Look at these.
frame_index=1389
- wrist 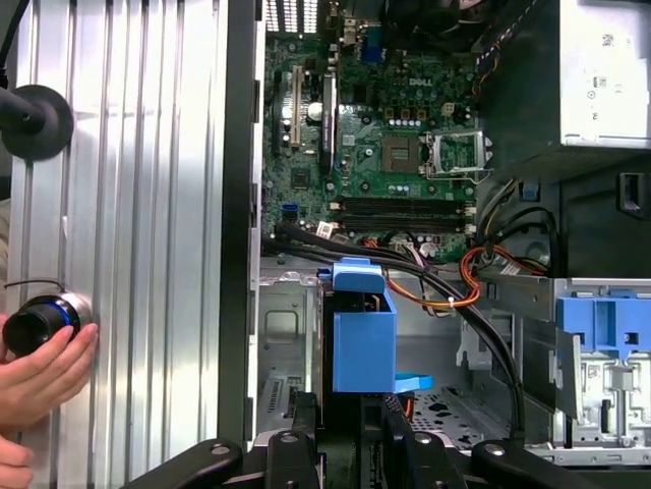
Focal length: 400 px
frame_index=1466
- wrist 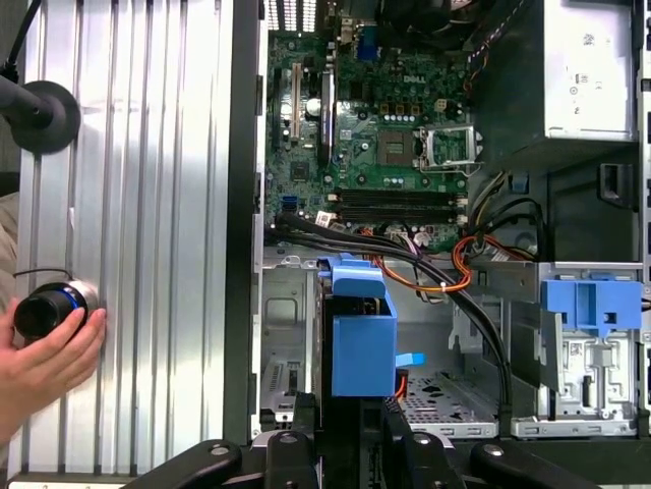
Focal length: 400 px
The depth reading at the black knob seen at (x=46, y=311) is 40.8 cm.
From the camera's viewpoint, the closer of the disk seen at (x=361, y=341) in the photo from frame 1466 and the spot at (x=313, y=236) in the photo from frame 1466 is the disk seen at (x=361, y=341) in the photo from frame 1466.
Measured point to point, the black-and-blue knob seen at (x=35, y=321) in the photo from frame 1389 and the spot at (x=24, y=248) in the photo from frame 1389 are 9.8 cm apart.
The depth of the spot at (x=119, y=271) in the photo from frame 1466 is 46.1 cm.
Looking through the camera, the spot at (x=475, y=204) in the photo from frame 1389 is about 44.1 cm away.
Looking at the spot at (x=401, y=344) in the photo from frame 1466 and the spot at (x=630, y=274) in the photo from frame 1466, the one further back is the spot at (x=401, y=344) in the photo from frame 1466.
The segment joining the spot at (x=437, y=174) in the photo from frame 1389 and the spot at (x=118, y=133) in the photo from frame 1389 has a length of 36.1 cm.
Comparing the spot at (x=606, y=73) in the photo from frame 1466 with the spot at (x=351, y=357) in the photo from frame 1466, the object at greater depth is the spot at (x=606, y=73) in the photo from frame 1466.
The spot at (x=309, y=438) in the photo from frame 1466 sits 11.4 cm from the camera.
